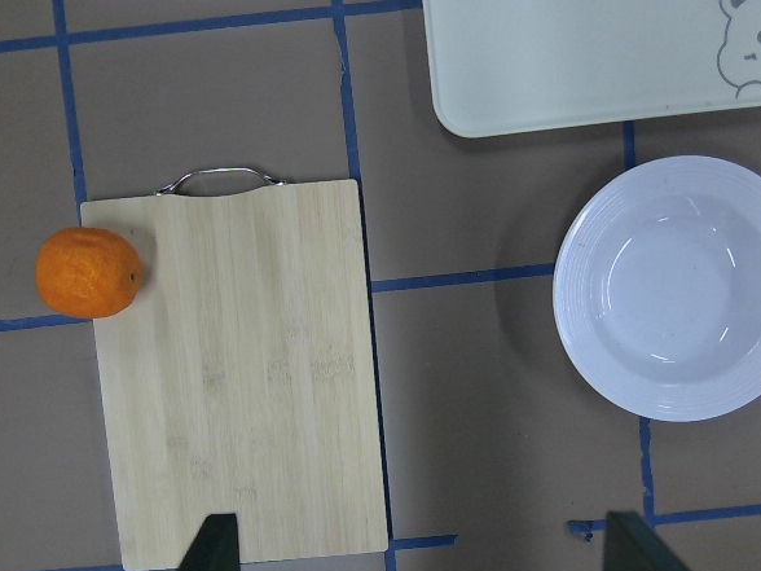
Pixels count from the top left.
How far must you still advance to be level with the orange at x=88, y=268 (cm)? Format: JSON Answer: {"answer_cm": 30.0}
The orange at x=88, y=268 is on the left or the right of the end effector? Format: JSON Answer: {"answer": "left"}
